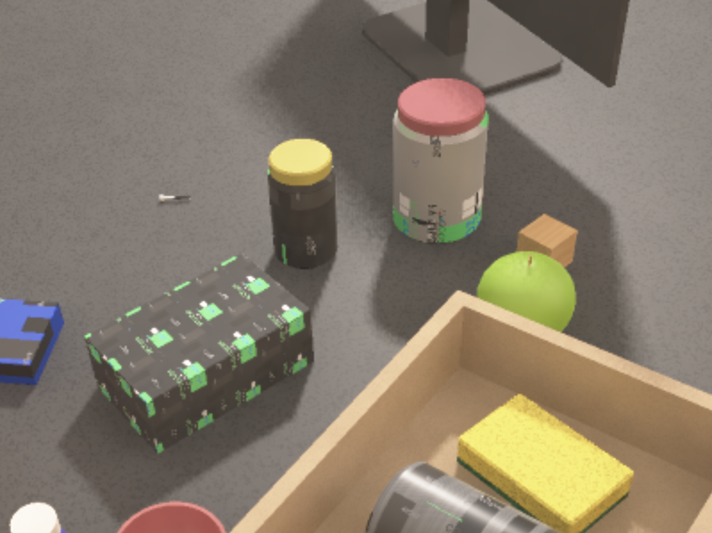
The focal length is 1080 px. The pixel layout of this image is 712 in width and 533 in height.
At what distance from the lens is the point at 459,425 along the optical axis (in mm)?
892

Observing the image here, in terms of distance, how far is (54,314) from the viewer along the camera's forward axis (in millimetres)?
971

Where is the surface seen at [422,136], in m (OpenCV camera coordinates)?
(0.059, -0.117, 0.997)

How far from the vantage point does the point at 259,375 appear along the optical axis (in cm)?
91.1

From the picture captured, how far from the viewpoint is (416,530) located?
28.47 inches

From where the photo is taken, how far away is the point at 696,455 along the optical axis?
0.839m

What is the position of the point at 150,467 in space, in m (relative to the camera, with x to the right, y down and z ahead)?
(-0.168, 0.165, 0.863)

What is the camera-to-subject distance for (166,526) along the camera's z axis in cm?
80.0

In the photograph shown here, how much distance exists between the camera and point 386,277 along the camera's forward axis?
3.408 ft

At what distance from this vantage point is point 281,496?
2.454 feet

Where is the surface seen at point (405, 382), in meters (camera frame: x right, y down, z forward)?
(0.039, 0.092, 0.853)

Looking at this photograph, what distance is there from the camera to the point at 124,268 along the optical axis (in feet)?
3.470
